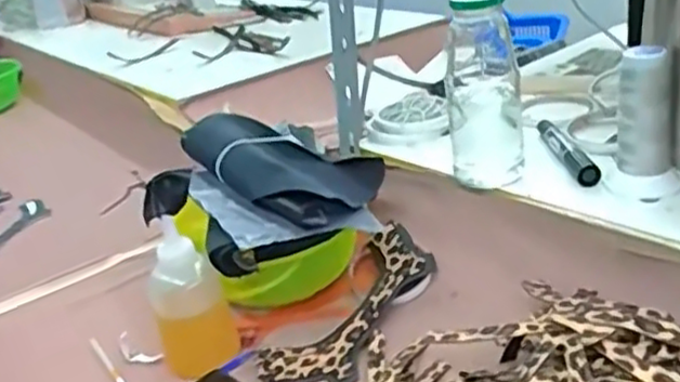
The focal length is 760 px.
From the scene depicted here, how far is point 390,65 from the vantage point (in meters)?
1.169

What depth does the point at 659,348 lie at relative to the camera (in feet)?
1.651

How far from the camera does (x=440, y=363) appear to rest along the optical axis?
60.8cm

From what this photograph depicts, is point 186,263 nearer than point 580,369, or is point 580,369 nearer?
point 580,369

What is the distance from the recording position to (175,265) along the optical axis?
0.615 m

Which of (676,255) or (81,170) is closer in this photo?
(676,255)

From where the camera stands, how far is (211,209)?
68.0 cm

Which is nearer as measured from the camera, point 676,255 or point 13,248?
point 676,255

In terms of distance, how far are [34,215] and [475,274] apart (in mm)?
622

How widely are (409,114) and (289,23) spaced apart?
714 millimetres

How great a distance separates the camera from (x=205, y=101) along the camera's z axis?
3.570ft

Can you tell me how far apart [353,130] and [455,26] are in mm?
208

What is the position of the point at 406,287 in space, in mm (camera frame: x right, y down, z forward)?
(60, 86, 684)

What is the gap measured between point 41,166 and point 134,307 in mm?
682

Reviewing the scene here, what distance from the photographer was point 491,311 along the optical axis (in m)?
0.647

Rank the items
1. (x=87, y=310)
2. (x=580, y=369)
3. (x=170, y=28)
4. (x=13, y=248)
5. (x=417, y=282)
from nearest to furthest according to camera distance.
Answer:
(x=580, y=369), (x=417, y=282), (x=87, y=310), (x=13, y=248), (x=170, y=28)

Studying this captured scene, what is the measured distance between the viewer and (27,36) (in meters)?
1.894

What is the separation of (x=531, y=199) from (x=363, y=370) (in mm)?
203

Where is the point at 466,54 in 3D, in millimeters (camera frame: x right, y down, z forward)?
(109, -118, 655)

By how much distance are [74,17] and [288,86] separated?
0.945 meters

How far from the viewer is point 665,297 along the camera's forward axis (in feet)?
1.840

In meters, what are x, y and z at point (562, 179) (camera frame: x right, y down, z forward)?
(0.196, -0.010, 0.669)

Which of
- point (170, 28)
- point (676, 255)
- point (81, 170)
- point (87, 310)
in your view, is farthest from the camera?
point (170, 28)
